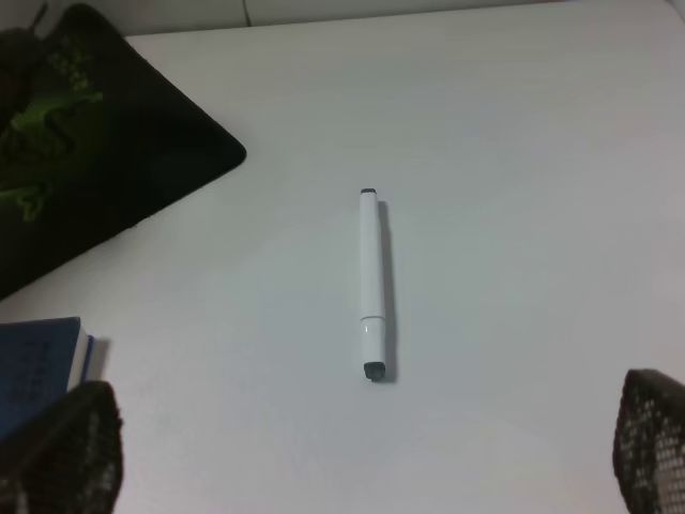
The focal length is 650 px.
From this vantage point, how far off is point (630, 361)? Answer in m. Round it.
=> Somewhere near 0.41m.
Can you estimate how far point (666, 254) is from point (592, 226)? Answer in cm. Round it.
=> Straight line: 5cm.
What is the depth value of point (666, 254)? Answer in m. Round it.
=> Roughly 0.46m.
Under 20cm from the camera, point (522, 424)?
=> no
